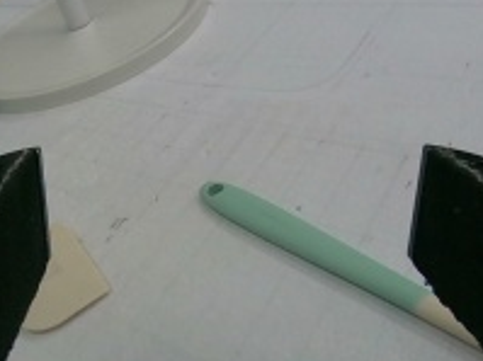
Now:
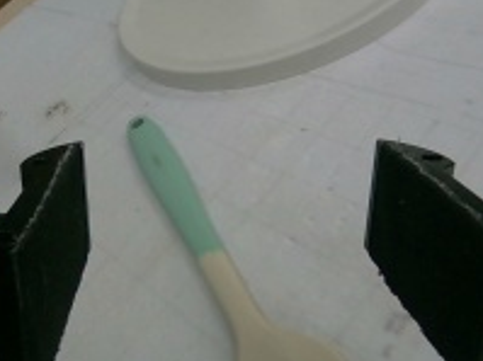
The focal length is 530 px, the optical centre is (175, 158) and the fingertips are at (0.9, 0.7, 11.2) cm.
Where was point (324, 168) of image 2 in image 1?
[93, 149]
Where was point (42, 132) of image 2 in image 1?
out of view
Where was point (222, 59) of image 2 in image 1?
[36, 89]
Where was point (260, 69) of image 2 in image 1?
[62, 93]
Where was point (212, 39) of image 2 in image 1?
[32, 78]
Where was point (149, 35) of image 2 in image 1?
out of view
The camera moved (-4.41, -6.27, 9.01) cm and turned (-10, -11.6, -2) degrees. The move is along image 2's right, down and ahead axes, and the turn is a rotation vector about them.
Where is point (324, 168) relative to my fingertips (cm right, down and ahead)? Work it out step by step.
In image 1: (93, 149)
Lens distortion: small
Without the rotation = (93, 149) rotated by (10, 11.6, 2) degrees = (203, 55)
Parallax in x = 203 - 324 = -121 px
Pixels from centre = 203 - 175 = 28 px
Depth = (focal length * move right - pixels from centre * move ahead) / parallax = (530 * (-4.41) - 28 * 9.01) / (-121) = (-2337.3 - 252.28) / (-121) = -2589.58 / (-121) = 21.4 cm
Right of the camera = (x - centre x) * depth / focal length = (324 - 175) * 21.4 / 530 = 6.0 cm
Down from the camera = (y - centre y) * depth / focal length = (168 - 158) * 21.4 / 530 = 0.4 cm
Offset = (right, down, depth) - fingertips = (6.0, 0.4, 21.4) - (0.9, 0.7, 11.2) = (5.1, -0.3, 10.2) cm
Between the fingers? no
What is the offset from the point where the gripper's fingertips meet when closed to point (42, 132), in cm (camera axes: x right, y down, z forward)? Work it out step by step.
In image 1: out of view, so can't triangulate
Depth: about 32.2 cm
Right of the camera = (x - centre x) * depth / focal length = (42 - 175) * 32.2 / 530 = -8.1 cm
Down from the camera = (y - centre y) * depth / focal length = (132 - 158) * 32.2 / 530 = -1.6 cm
Offset = (right, down, depth) - fingertips = (-8.1, -1.6, 32.2) - (0.9, 0.7, 11.2) = (-9.0, -2.3, 21.0) cm
Between the fingers? no
